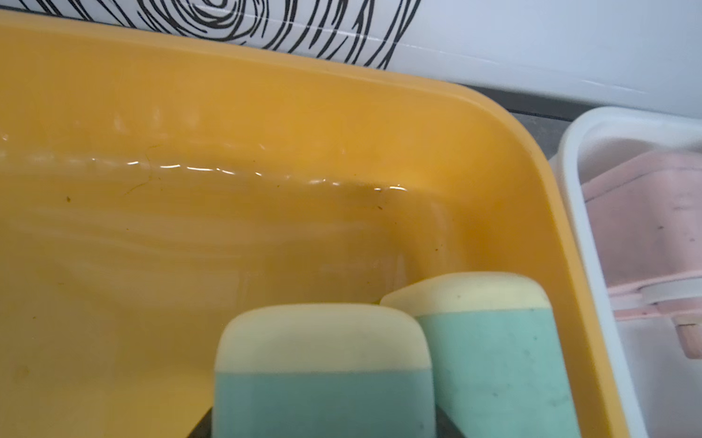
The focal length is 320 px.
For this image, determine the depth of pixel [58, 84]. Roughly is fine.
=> 13 cm
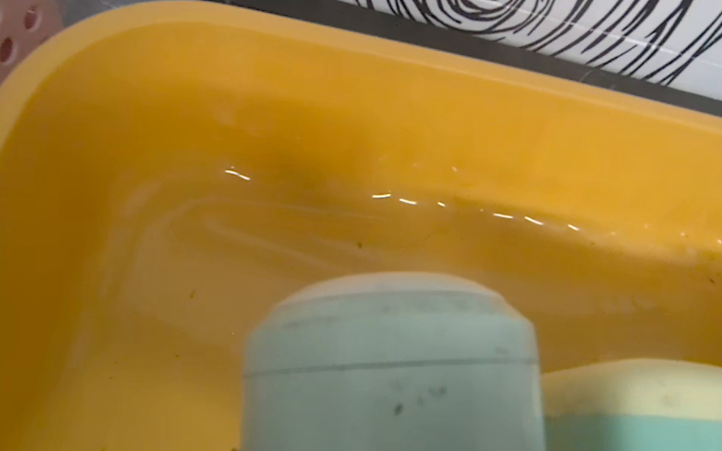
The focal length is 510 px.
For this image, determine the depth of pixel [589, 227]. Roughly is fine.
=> 23 cm
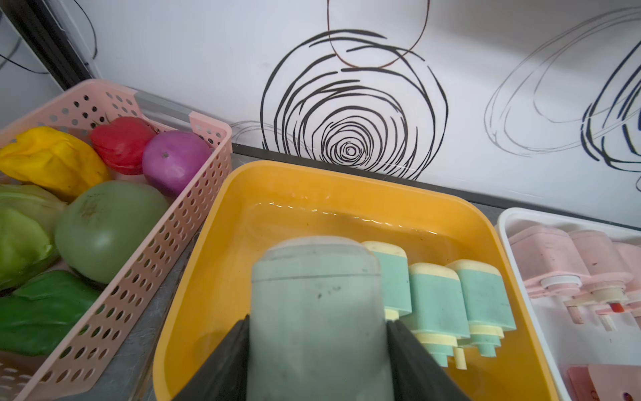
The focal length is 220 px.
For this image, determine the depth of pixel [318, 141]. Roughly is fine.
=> 41 cm
